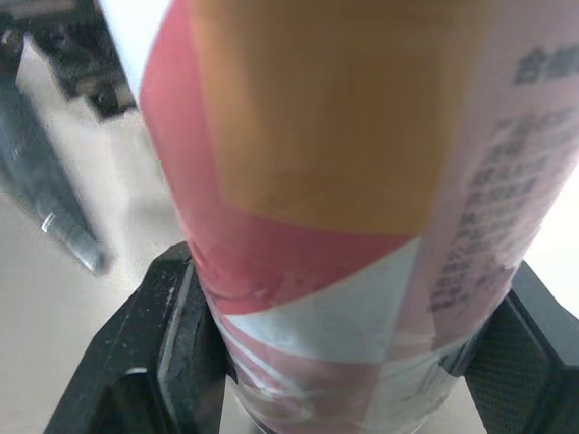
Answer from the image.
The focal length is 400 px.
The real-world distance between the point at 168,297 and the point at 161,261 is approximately 0.9 cm.
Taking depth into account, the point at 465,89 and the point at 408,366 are 3.9 cm apart.
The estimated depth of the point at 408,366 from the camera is 5.8 cm.
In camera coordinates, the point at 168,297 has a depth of 6.4 cm.
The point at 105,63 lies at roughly 12.5 cm from the camera.
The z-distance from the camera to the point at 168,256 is 7.2 cm.
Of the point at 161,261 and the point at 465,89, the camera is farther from the point at 161,261.
